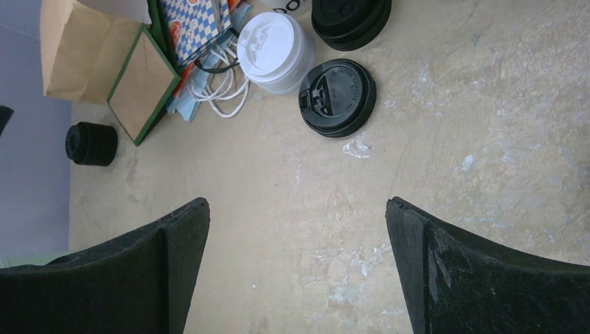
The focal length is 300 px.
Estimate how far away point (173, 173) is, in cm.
51.8
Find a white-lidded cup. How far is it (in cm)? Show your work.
Position in the image: (275, 44)
Edges: (254, 82), (296, 21)
Size in the image = sqrt((296 - 254)^2 + (82 - 21)^2) = 74 px
Actual size ≈ 8.5 cm
Distance from the camera = focal length * actual size / size in the image = 300 * 8.5 / 74 = 34.5 cm
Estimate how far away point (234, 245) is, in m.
0.428
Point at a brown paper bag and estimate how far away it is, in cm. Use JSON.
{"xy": [91, 28], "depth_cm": 47.3}
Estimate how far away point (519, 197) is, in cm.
25.6
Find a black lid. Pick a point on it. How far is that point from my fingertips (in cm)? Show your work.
Where the fingertips would meet: pixel (297, 202), depth ≈ 15.0 cm
Black lid: pixel (339, 90), depth ≈ 33.6 cm
Ahead = object depth - fingertip depth = 33.6 - 15.0 = 18.6 cm
Right of the fingertips ≈ 4.4 cm
Down from the fingertips ≈ -10.6 cm
Distance = sqrt(ahead^2 + right^2 + down^2) = sqrt(18.6^2 + 4.4^2 + (-10.6)^2) = 21.9 cm
